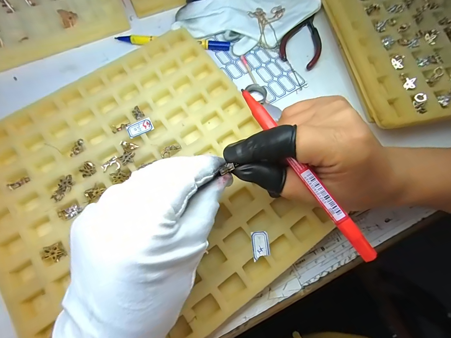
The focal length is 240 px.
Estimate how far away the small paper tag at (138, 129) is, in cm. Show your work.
Endpoints: (127, 132), (152, 123)
Actual size ≈ 2.6 cm
Size in the image = √((152 − 127)² + (132 − 123)²) = 27 px
Distance from the camera = focal length × actual size ÷ size in the image = 240 × 2.6 ÷ 27 = 23.1 cm
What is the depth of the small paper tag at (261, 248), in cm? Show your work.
Endpoints: (252, 232), (256, 261)
Actual size ≈ 2.4 cm
Size in the image = √((256 − 252)² + (261 − 232)²) = 29 px
Distance from the camera = focal length × actual size ÷ size in the image = 240 × 2.4 ÷ 29 = 19.9 cm
